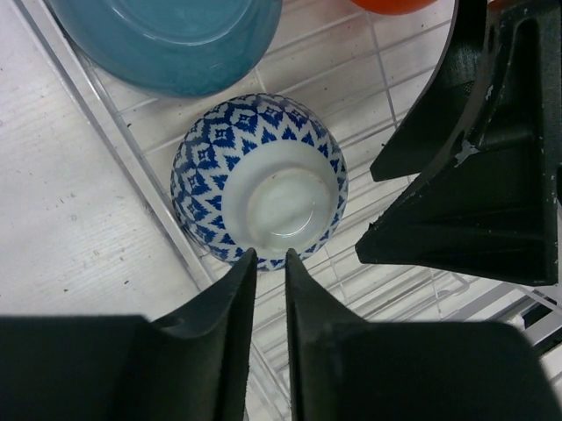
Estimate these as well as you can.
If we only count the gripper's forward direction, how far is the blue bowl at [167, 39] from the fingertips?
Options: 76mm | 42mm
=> 76mm
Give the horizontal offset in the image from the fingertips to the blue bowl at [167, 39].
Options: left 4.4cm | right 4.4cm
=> left 4.4cm
